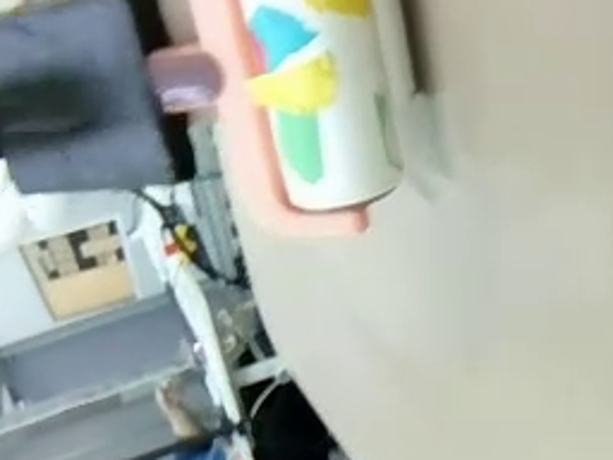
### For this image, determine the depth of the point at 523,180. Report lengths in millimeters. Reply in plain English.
The point at 523,180 lies at roughly 259 mm from the camera.

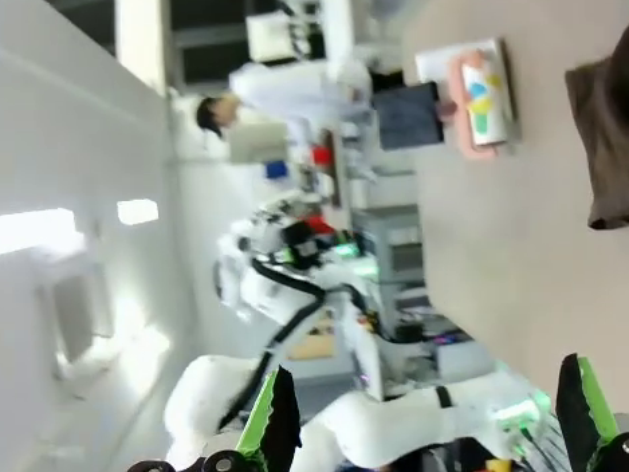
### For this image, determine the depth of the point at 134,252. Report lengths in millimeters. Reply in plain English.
The point at 134,252 lies at roughly 4198 mm from the camera.

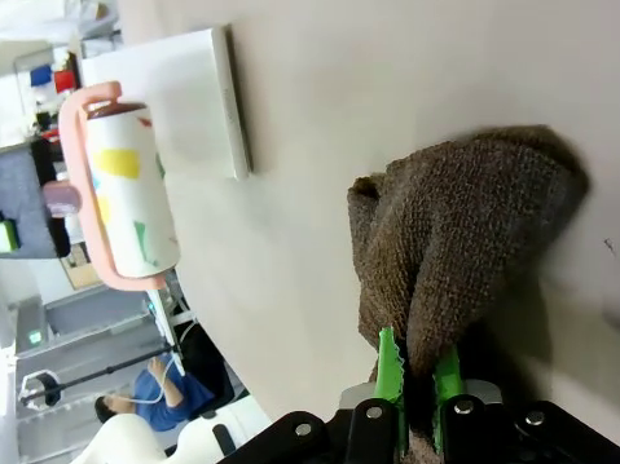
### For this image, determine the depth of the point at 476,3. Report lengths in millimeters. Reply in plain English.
The point at 476,3 lies at roughly 124 mm from the camera.

